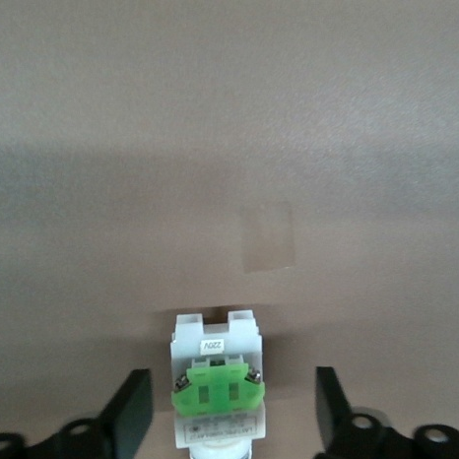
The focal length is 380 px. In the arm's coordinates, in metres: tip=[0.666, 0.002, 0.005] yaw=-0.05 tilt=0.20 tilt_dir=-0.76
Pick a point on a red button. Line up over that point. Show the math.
Red button: pixel (218, 389)
Spot straight below the gripper: (235, 384)
Offset right in the image ≈ -0.008 m
Offset up in the image ≈ 0.005 m
Image right, in the arm's axes = (cos(yaw), sin(yaw)) = (cos(-0.05), sin(-0.05)) = (0.999, -0.050)
Image up, in the arm's axes = (-sin(yaw), cos(yaw)) = (0.050, 0.999)
Move = offset right × image right + offset up × image up = -0.008 × (0.999, -0.050) + 0.005 × (0.050, 0.999) = (-0.008, 0.005) m
Target = tip + move = (0.666, 0.002) + (-0.008, 0.005) = (0.658, 0.007) m
Distance to move = √((-0.008)² + 0.005²) = 0.009 m
Already lined up (within 0.02 m)? 0.009 < 0.02, so yes
